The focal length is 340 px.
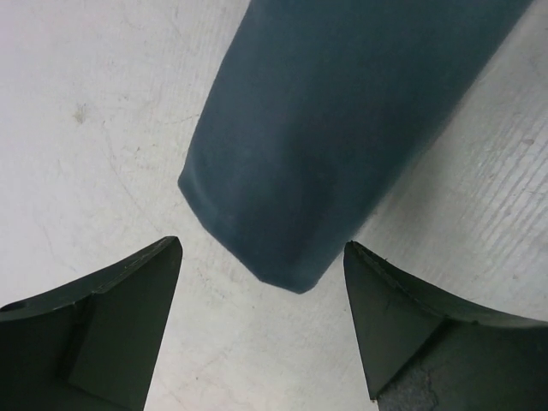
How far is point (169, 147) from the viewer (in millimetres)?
243

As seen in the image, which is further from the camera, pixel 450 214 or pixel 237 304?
pixel 237 304

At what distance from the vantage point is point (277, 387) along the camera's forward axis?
0.267 m

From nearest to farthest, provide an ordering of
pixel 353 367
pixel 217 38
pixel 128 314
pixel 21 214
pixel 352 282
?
pixel 128 314, pixel 352 282, pixel 217 38, pixel 353 367, pixel 21 214

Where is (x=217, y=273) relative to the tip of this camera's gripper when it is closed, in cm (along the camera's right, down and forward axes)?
(-3.7, 3.2, 11.0)

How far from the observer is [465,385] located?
0.059 meters

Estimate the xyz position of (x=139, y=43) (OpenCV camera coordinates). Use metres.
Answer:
(-0.091, -0.114, 0.229)

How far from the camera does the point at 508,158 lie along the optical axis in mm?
156

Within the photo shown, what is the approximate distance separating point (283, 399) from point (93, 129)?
0.877 feet

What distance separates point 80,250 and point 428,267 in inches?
12.26

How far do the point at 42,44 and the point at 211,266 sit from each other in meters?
0.227

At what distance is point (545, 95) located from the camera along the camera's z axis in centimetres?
14.4

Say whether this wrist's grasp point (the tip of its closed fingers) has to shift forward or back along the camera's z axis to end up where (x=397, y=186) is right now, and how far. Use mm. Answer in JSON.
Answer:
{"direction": "forward", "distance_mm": 33}

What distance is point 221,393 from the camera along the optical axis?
30.1 centimetres

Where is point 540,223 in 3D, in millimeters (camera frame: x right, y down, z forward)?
(128, 7, 158)

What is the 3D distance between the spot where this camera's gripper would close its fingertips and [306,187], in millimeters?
37

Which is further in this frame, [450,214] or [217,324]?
[217,324]

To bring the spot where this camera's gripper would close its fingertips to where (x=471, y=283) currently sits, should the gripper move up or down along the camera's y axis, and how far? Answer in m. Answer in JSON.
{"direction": "down", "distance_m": 0.023}

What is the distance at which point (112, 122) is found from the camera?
0.261m

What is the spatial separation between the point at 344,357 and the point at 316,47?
0.637 feet

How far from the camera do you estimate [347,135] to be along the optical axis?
0.149 metres

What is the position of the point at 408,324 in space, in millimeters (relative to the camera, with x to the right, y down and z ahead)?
(32, 27, 78)

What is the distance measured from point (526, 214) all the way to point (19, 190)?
16.98 inches

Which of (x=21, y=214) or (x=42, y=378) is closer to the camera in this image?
(x=42, y=378)

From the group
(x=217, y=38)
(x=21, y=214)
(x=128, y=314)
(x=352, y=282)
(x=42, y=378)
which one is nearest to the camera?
(x=42, y=378)

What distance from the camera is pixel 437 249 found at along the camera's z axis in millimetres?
182
